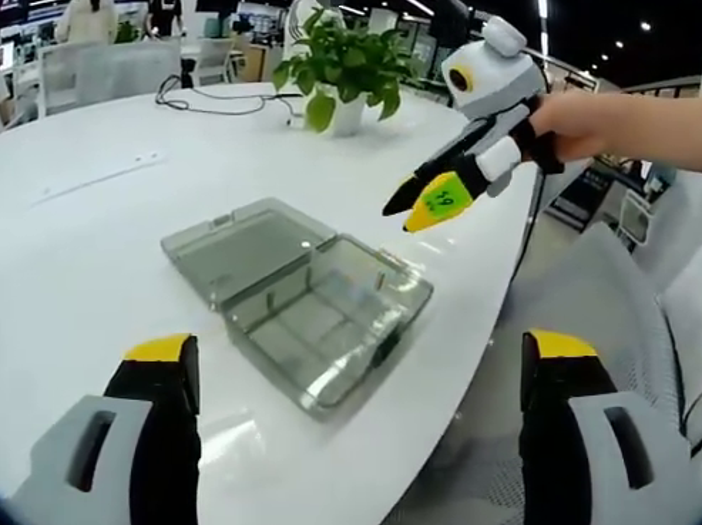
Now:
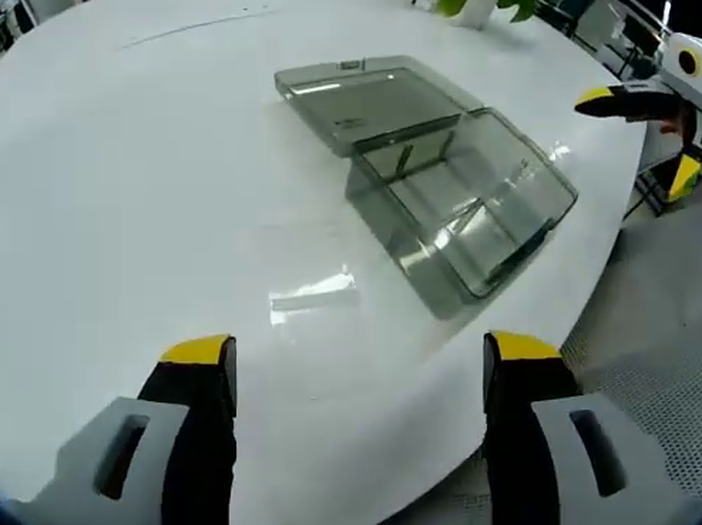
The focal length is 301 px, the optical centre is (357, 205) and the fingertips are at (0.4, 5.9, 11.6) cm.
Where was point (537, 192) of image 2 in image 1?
[397, 296]
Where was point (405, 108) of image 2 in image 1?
[268, 253]
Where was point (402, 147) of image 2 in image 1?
[264, 294]
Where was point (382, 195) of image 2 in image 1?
[250, 343]
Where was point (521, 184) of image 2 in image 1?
[383, 292]
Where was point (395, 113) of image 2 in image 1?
[259, 260]
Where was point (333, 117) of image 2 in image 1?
[209, 276]
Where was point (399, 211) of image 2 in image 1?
[264, 354]
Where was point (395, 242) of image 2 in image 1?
[269, 374]
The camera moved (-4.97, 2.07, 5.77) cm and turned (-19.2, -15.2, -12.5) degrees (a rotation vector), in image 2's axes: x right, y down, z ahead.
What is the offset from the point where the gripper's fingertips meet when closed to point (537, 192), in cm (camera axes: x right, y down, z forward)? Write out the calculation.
In image 1: (397, 296)
Lens distortion: too large to triangulate
Depth ≈ 23.2 cm
Right of the camera ≈ 16.0 cm
Down from the camera ≈ -1.1 cm
Offset = (right, down, depth) − fingertips = (16.0, -1.1, 23.2) − (0.4, 5.9, 11.6) = (15.6, -7.0, 11.6) cm
Is that point where the fingertips would close? no
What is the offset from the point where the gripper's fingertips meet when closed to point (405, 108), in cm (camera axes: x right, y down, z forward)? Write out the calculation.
In image 1: (268, 253)
Lens distortion: too large to triangulate
Depth ≈ 24.9 cm
Right of the camera ≈ 4.1 cm
Down from the camera ≈ -8.4 cm
Offset = (right, down, depth) − fingertips = (4.1, -8.4, 24.9) − (0.4, 5.9, 11.6) = (3.7, -14.3, 13.3) cm
Is that point where the fingertips would close? no
